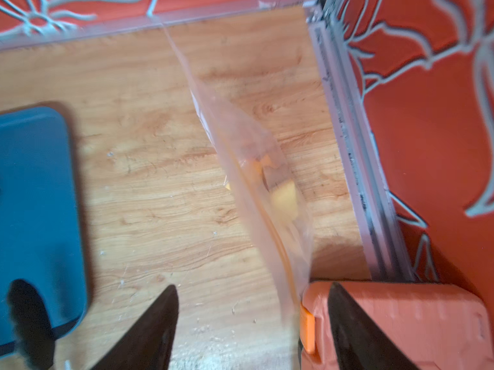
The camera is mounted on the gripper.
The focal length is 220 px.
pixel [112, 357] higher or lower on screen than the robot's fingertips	Lower
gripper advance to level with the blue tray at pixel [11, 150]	8 inches
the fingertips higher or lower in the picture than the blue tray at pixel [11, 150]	Lower
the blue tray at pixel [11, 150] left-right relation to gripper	Left
